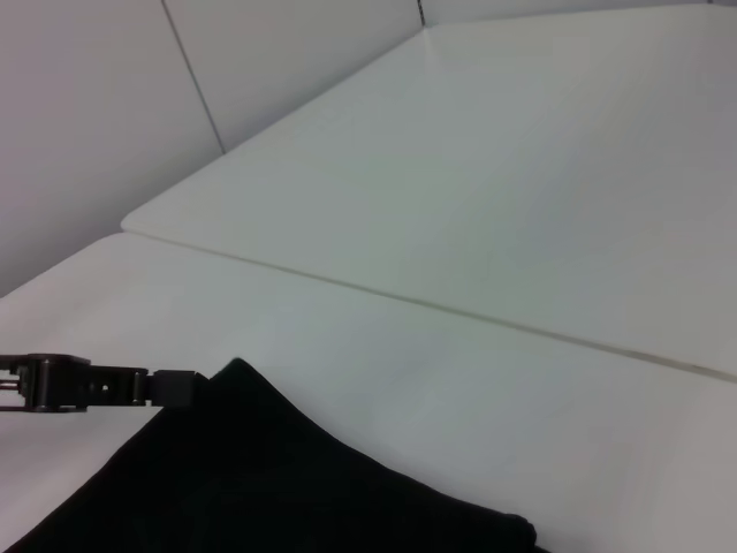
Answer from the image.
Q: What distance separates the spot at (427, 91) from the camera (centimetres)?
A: Depth: 82.1 cm.
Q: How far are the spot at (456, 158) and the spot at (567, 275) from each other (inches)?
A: Straight line: 9.1 in.
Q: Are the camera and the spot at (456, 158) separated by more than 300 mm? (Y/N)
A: Y
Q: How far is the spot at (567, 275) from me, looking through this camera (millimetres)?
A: Around 448 mm.
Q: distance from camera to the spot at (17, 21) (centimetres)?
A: 66.6 cm, roughly.
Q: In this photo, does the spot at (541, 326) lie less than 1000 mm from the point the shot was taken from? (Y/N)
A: Y
